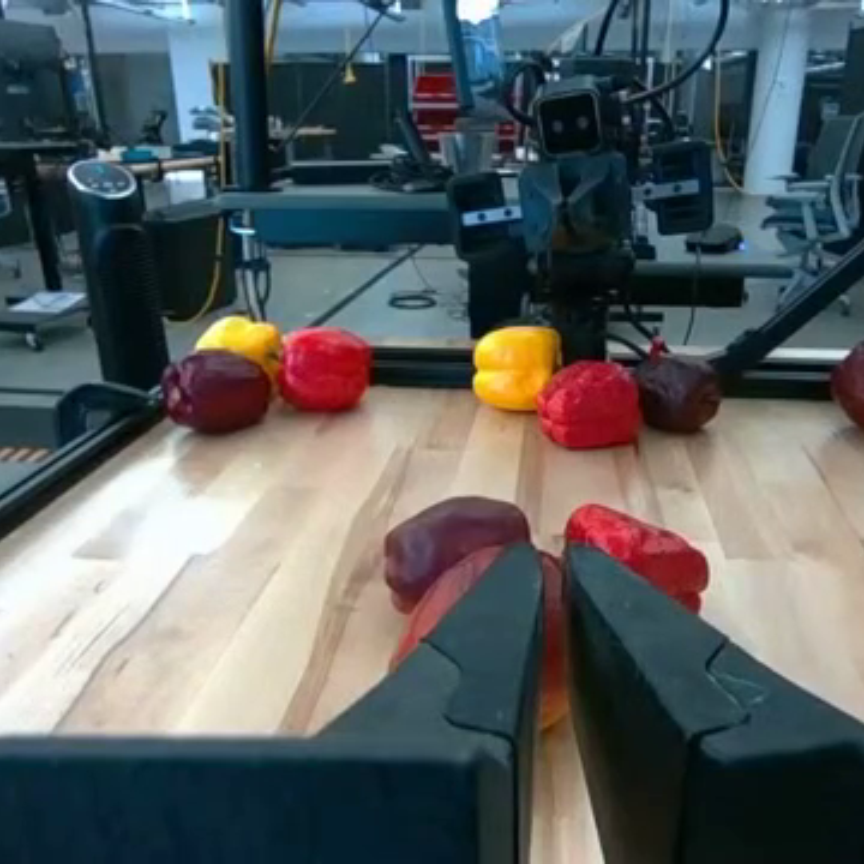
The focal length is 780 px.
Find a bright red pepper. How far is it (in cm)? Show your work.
Position in the image: (632, 541)
Opposite edges: (575, 512), (707, 585)
Apparent span = sqrt((707 - 575)**2 + (585 - 512)**2) = 151 px
Actual span ~ 7.4 cm
Distance = focal length * actual span / apparent span = 780 * 7.4 / 151 = 38.2 cm
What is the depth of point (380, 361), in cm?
78.7
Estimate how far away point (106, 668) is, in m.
0.372
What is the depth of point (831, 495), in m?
0.544
